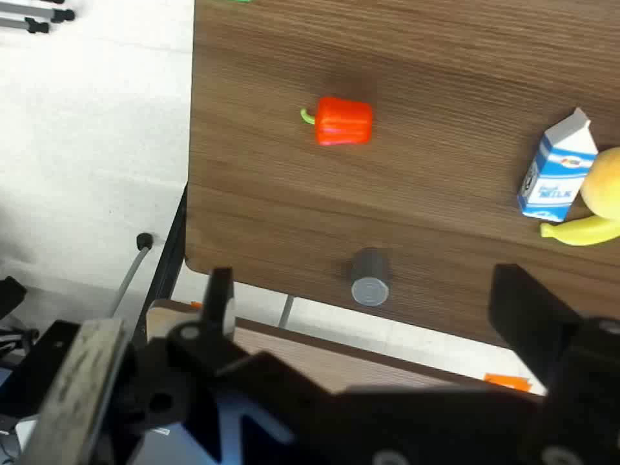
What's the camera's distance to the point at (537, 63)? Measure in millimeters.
Its depth is about 469 millimeters.
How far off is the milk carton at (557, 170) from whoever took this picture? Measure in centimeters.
Close to 45 centimeters.
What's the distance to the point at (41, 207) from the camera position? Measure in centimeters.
Approximately 179 centimeters.
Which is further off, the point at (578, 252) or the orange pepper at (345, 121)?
Looks like the point at (578, 252).
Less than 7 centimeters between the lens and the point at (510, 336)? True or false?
False.
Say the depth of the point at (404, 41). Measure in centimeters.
Approximately 48 centimeters.
